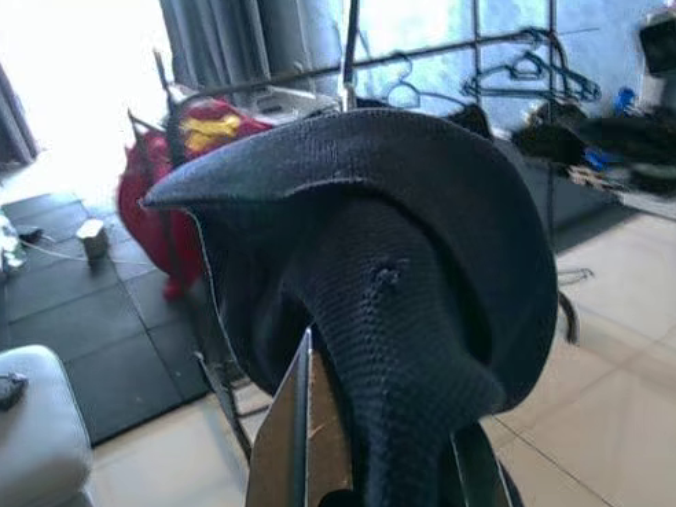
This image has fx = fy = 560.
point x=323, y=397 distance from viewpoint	7.1 cm
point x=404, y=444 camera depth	6.6 cm
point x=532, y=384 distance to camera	12.4 cm
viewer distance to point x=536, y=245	10.9 cm
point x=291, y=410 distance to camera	7.1 cm
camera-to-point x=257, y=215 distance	10.7 cm
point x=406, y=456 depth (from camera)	6.6 cm
